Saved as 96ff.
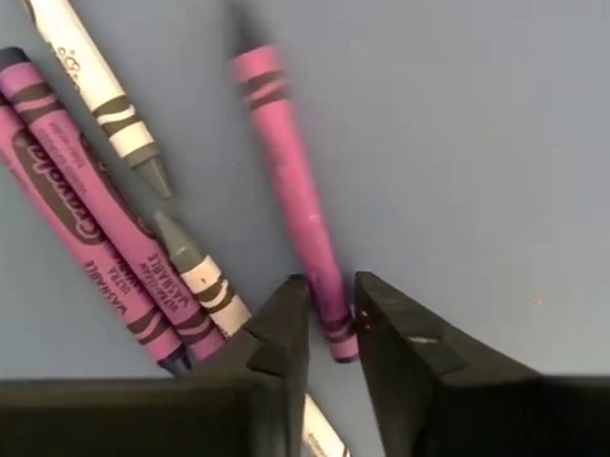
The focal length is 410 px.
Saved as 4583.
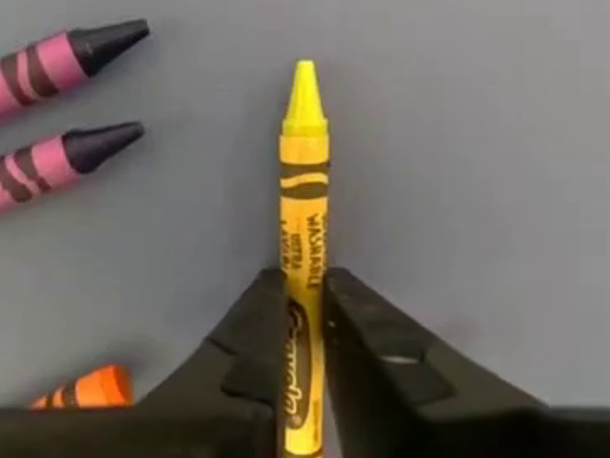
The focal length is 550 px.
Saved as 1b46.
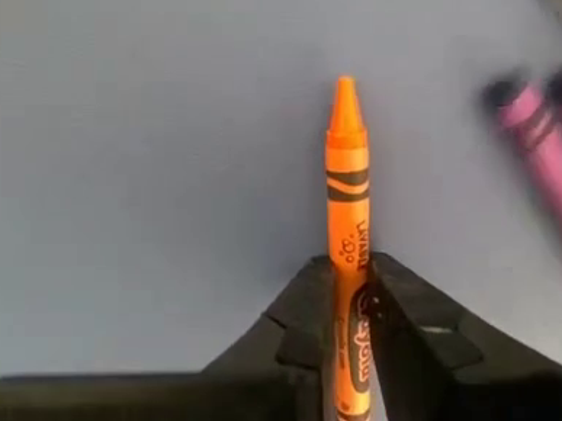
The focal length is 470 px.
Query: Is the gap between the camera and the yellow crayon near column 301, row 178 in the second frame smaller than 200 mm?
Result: Yes.
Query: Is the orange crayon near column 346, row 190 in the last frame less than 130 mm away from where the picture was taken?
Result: Yes.
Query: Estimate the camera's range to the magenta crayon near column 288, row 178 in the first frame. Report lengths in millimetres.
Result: Roughly 94 mm.
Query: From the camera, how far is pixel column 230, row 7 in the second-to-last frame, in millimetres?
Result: Roughly 93 mm.
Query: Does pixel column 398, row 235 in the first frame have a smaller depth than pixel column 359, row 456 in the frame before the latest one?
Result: No.
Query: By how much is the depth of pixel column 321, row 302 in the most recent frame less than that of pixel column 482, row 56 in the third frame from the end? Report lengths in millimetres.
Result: 24 mm.
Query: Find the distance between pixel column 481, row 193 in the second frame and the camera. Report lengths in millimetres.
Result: Roughly 113 mm.
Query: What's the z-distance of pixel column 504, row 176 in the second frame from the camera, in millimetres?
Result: Roughly 113 mm.
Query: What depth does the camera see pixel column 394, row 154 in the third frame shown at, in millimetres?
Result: Roughly 99 mm.
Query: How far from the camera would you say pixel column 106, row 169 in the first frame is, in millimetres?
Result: Roughly 90 mm.
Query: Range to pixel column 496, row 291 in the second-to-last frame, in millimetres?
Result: Roughly 120 mm.
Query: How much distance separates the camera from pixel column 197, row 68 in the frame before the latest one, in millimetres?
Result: Roughly 94 mm.
